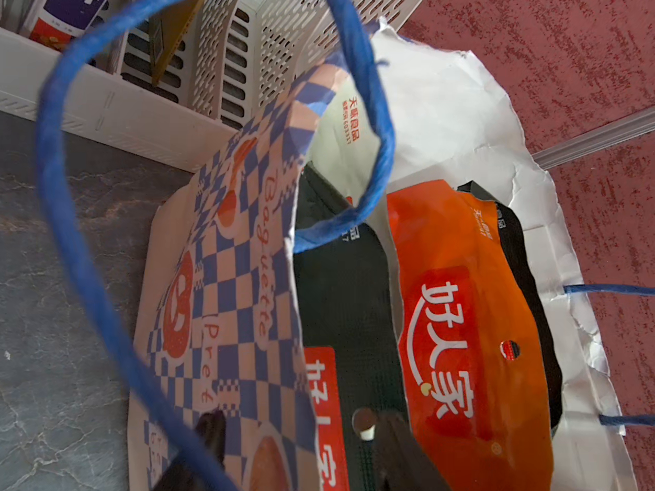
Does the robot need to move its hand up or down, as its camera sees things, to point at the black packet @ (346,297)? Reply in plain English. Up.
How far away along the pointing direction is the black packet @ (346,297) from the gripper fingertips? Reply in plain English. 40 mm from the fingertips.
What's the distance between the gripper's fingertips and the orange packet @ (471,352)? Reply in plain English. Close to 126 mm.
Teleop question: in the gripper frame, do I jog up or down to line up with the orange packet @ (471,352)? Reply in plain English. The gripper should go down.
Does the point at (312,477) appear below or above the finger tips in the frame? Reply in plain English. In the frame, the point at (312,477) is below the finger tips.
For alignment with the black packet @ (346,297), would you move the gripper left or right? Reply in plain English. Hmm, right.
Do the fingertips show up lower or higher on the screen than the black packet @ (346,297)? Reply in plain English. The fingertips are lower in the image.
